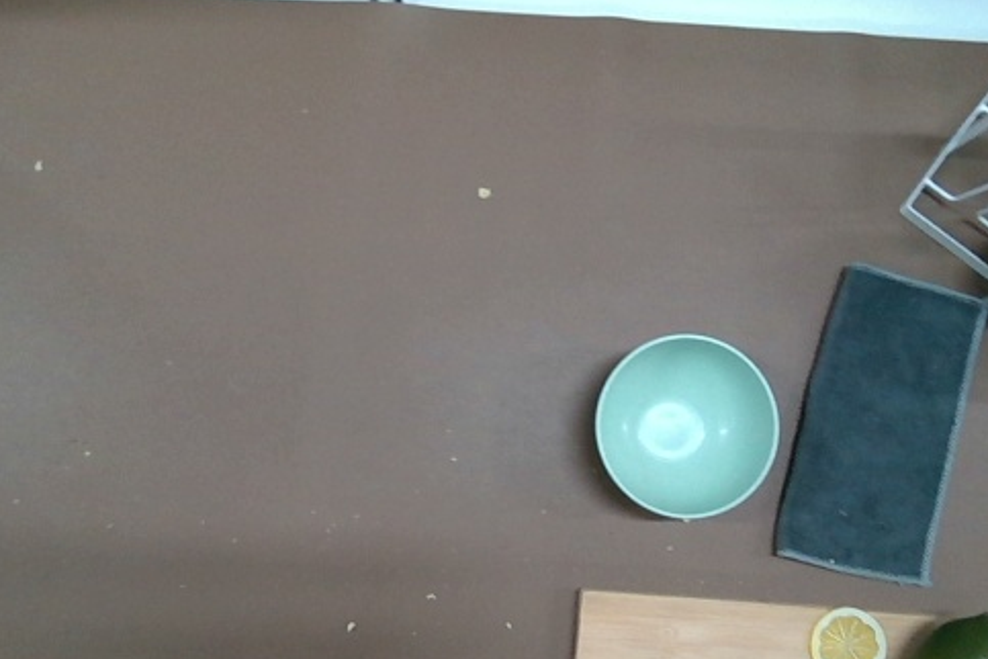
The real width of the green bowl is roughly 134 mm.
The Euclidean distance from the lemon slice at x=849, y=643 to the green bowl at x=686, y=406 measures 222 mm.
